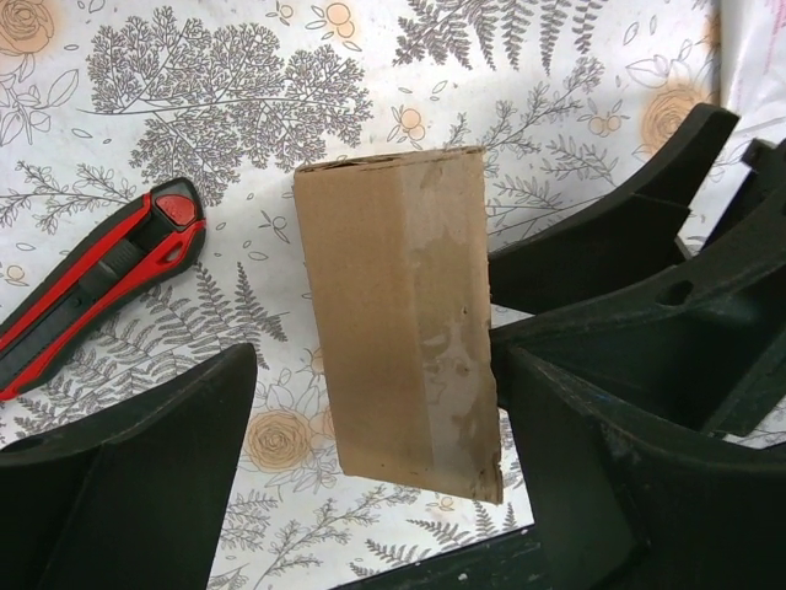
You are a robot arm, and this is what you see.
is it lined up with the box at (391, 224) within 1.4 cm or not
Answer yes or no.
No
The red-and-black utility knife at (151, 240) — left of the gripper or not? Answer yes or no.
Yes
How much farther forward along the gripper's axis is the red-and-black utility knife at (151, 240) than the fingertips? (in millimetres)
About 86 mm along the axis.
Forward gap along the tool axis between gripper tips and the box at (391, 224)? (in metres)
Something like 0.023 m.
